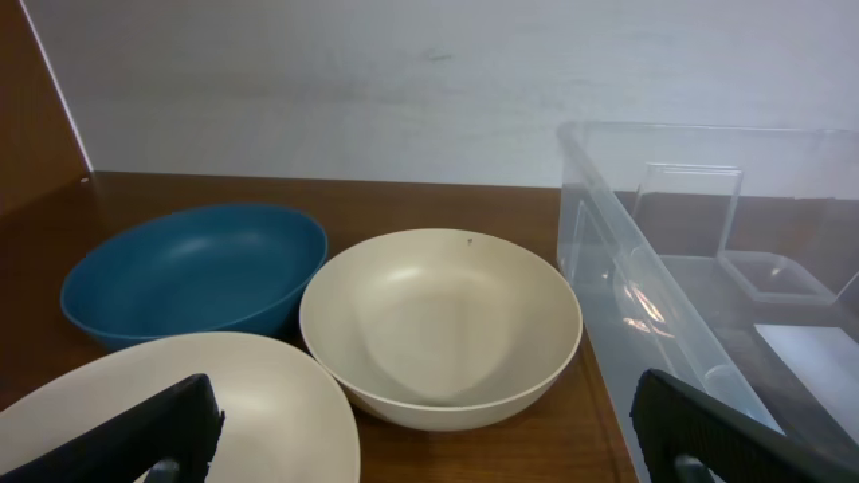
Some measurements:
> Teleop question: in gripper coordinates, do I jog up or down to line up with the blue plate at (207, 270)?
down
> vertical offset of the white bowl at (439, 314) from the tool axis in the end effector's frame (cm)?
down: 14.7
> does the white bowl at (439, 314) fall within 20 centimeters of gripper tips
Nope
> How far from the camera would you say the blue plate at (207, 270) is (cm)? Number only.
42.6
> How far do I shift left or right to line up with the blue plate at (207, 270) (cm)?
left: 22.0
